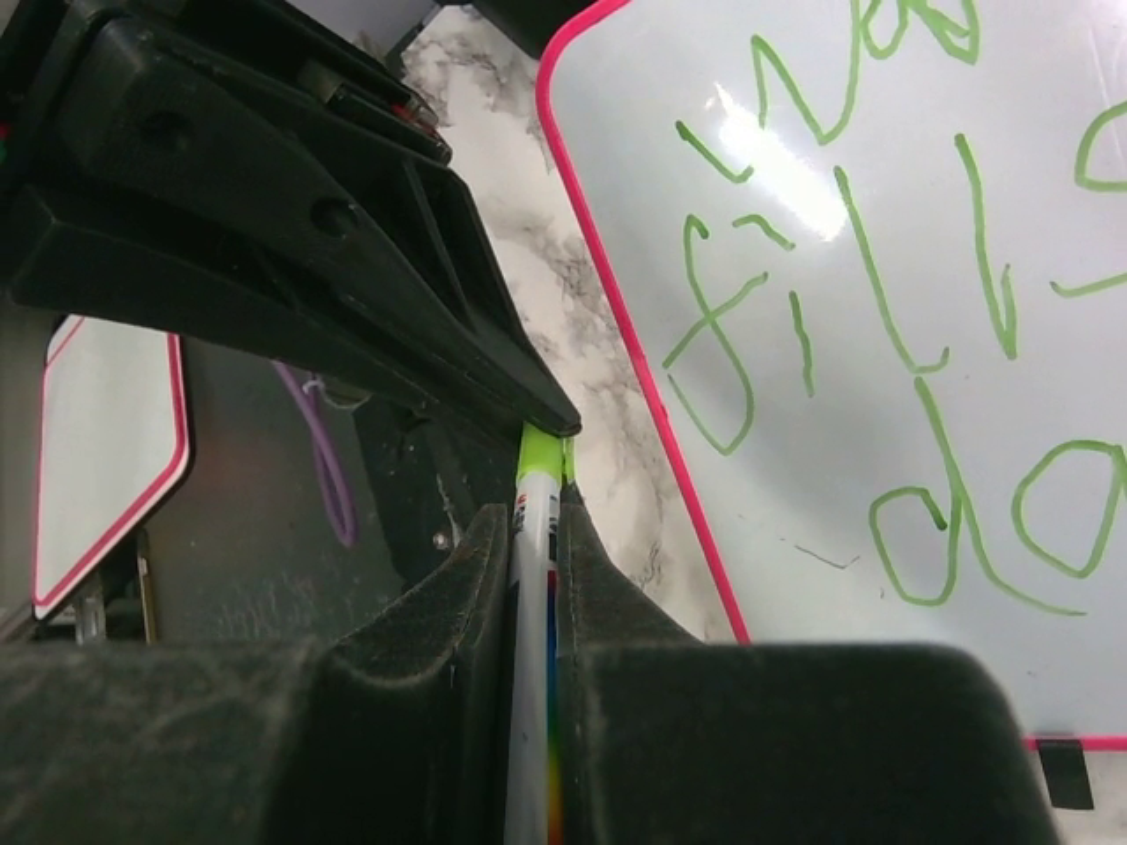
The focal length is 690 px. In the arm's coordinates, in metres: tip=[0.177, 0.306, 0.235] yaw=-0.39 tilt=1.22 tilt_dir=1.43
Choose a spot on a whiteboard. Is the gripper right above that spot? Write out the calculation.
Whiteboard: at (851, 206)
Going straight down, the gripper lands at: (766, 561)
Gap right in the image ~ 0.057 m
Gap up in the image ~ 0.104 m
Image right, in the arm's axes = (cos(yaw), sin(yaw)) = (cos(-0.39), sin(-0.39)) = (0.925, -0.380)
Image up, in the arm's axes = (-sin(yaw), cos(yaw)) = (0.380, 0.925)
Move = gap right * image right + gap up * image up = 0.057 * (0.925, -0.380) + 0.104 * (0.380, 0.925) = (0.092, 0.075) m
Goal = tip + move = (0.177, 0.306) + (0.092, 0.075) = (0.269, 0.381) m
Length of the move = sqrt(0.092**2 + 0.075**2) = 0.119 m
Lined up (within 0.02 m)? 0.119 >= 0.02, so no
